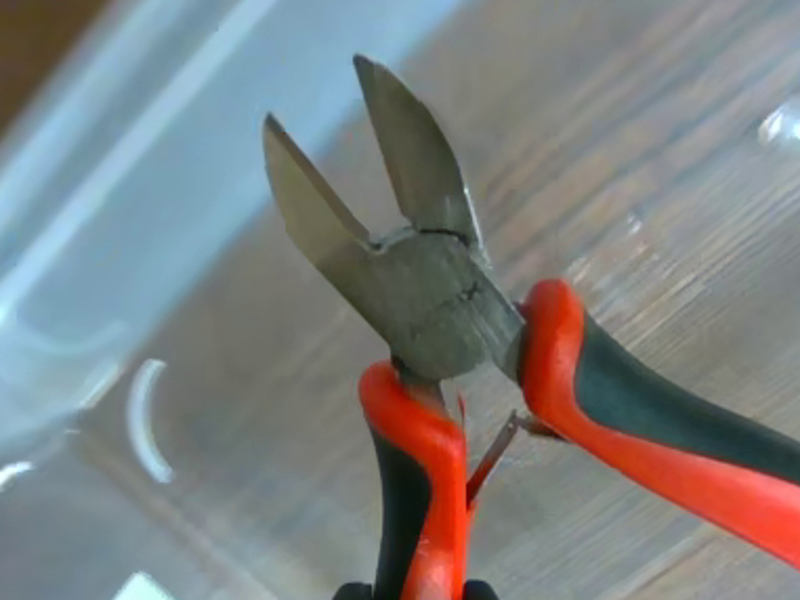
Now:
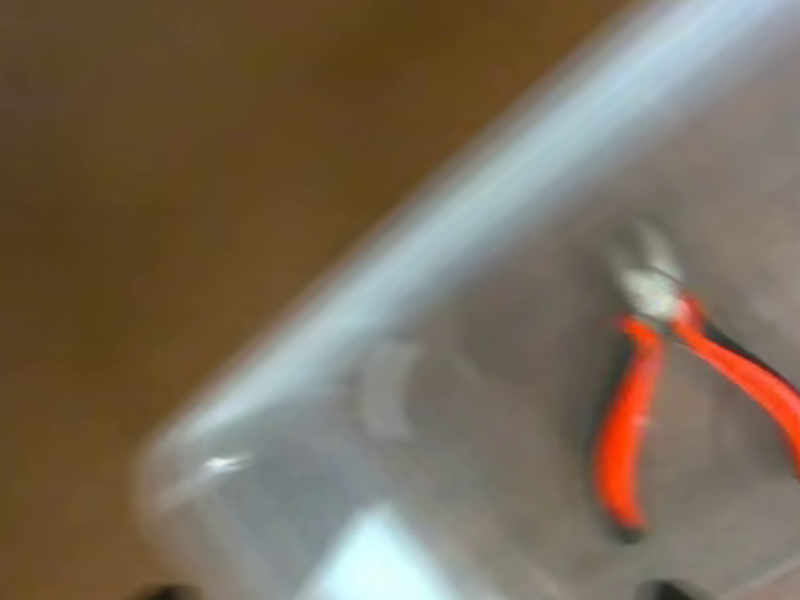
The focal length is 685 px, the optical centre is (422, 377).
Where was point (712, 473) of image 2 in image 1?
[555, 475]
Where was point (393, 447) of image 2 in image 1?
[171, 493]
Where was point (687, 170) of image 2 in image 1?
[477, 109]
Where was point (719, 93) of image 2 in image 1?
[503, 6]
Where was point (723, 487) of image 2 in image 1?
[569, 490]
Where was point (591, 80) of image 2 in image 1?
out of view
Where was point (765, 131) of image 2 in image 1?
[564, 51]
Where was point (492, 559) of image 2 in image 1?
out of view
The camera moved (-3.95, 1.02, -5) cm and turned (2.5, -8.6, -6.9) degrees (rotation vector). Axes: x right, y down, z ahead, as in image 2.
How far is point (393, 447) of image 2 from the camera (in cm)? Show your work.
In image 1: (171, 493)
Lens distortion: small
Corrected for the turn = (171, 493) rotated by (-2.5, 8.6, 6.9) degrees = (268, 494)
Disparity in x = 268 - 393 = -125 px
Pixels from centre = 268 - 422 = -154 px
Depth = (focal length * move right - pixels from centre * move ahead) / disparity = (685 * (-3.95) - (-154) * (-5)) / (-125) = (-2705.75 - 770) / (-125) = -3475.75 / (-125) = 27.8 cm
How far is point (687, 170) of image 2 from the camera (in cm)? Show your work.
In image 1: (477, 109)
Lens distortion: small
Corrected for the turn = (477, 109) rotated by (-2.5, 8.6, 6.9) degrees = (611, 151)
Disparity in x = 611 - 687 = -76 px
Pixels from centre = 611 - 422 = 189 px
Depth = (focal length * move right - pixels from centre * move ahead) / disparity = (685 * (-3.95) - 189 * (-5)) / (-76) = (-2705.75 - (-945)) / (-76) = -1760.75 / (-76) = 23.2 cm
